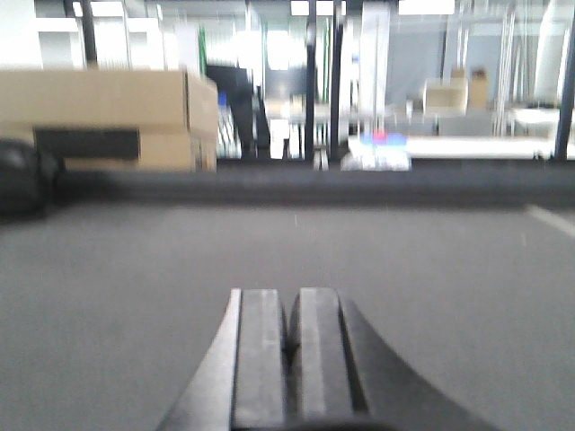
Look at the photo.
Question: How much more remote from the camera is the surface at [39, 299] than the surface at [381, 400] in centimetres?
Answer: By about 46.2 cm.

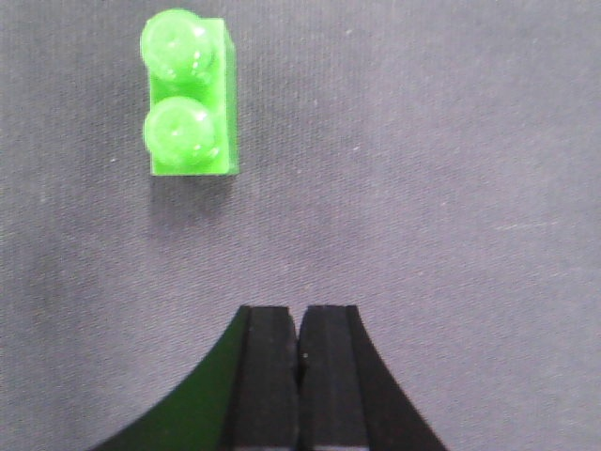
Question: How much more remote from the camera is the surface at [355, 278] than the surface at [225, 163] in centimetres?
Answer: By about 3.7 cm.

